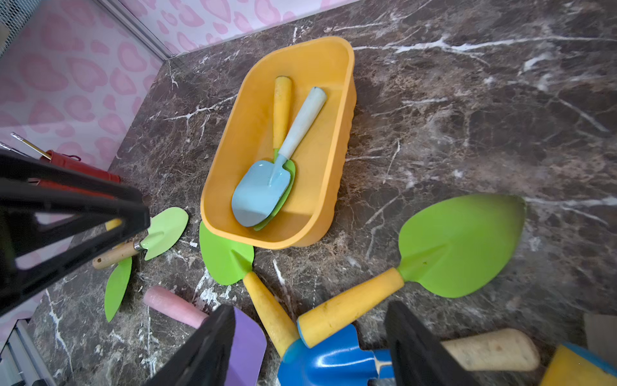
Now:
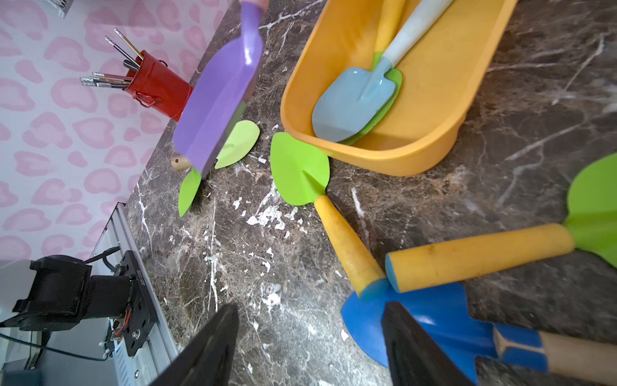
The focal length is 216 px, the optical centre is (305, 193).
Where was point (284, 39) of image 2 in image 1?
[203, 129]
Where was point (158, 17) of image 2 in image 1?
[66, 112]
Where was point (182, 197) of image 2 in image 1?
[109, 297]
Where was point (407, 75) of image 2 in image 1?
[299, 163]
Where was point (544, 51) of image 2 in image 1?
[373, 148]
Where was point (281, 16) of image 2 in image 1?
[198, 108]
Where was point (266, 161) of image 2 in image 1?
[197, 245]
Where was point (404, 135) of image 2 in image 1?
[304, 212]
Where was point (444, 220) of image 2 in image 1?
[338, 275]
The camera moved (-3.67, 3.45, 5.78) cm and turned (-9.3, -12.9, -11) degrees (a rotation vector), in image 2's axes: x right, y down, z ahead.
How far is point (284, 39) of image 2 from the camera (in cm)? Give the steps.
Match in image 1: (203, 129)
Lens distortion: small, but non-square pixels can throw off triangulation
Depth ≈ 38.1 cm
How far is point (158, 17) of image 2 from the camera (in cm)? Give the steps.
Match in image 1: (66, 112)
Lens distortion: small, but non-square pixels can throw off triangulation
Depth ≈ 53.2 cm
